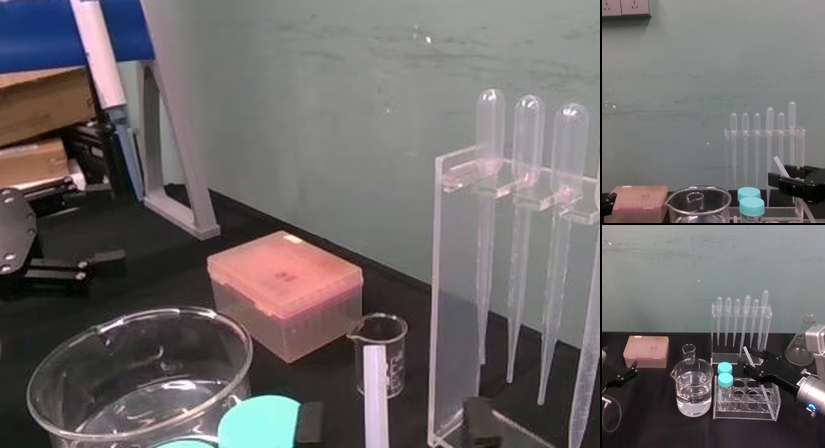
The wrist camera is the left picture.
The depth gap between the spot at [14, 255] and the farther spot at [239, 252] is 13.8 cm.
The depth gap between the spot at [30, 51] and the farther spot at [323, 88] is 42.8 cm.
The depth gap between the spot at [108, 374] and the farther spot at [180, 34] is 108.9 cm.
